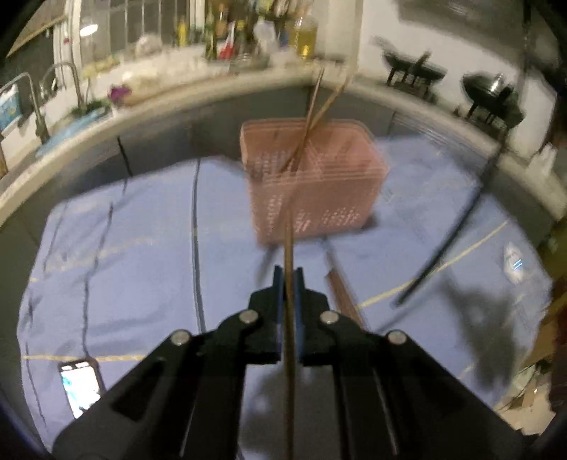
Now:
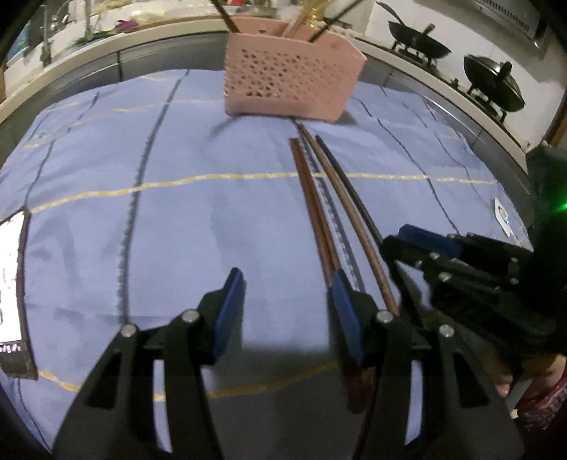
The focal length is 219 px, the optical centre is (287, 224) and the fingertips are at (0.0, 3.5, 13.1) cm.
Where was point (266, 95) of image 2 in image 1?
[294, 228]
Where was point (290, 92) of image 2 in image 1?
[317, 221]
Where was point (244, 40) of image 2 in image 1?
[268, 187]
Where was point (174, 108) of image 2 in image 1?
[205, 242]
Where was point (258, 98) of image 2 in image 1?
[287, 231]
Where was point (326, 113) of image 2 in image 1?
[352, 225]
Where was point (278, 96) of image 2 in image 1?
[305, 226]
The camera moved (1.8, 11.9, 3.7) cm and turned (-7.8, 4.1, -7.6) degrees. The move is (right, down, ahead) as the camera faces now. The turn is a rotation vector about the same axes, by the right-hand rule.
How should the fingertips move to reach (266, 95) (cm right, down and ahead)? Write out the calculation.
In image 1: (294, 228)
Lens distortion: too large to triangulate
Depth by eye ≈ 22.4 cm
Right of the camera ≈ -2.4 cm
Down from the camera ≈ -15.1 cm
From the fingertips = (right, down, depth) − fingertips = (-2.4, -15.1, 22.4) − (0.0, 3.5, 13.1) = (-2.4, -18.6, 9.3) cm
Would closing now pinch that exact spot? no
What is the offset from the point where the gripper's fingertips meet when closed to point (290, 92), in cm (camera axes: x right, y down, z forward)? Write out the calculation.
In image 1: (317, 221)
Lens distortion: too large to triangulate
Depth by eye ≈ 22.4 cm
Right of the camera ≈ 0.3 cm
Down from the camera ≈ -15.4 cm
From the fingertips = (right, down, depth) − fingertips = (0.3, -15.4, 22.4) − (0.0, 3.5, 13.1) = (0.3, -18.9, 9.3) cm
Would closing now pinch that exact spot? no
